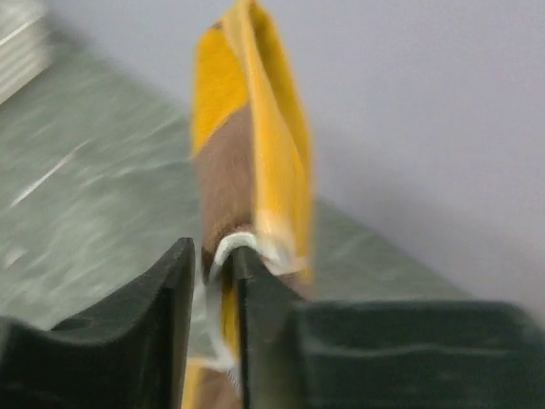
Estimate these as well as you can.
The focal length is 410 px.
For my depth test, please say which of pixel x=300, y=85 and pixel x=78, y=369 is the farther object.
Pixel x=300, y=85 sits farther back.

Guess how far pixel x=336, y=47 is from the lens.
Around 35.8 cm.

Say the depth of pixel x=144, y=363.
6.1 cm or so.

